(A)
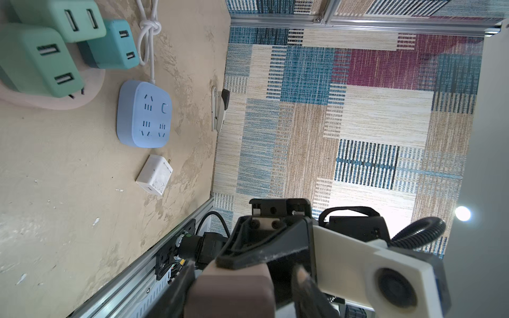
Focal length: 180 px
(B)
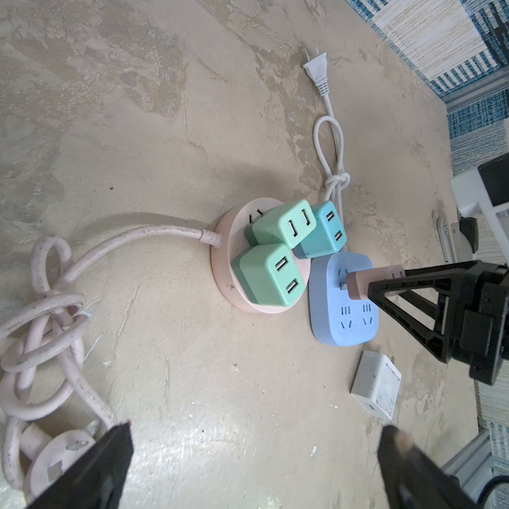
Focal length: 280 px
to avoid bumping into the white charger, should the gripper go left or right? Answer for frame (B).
left
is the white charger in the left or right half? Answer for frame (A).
left
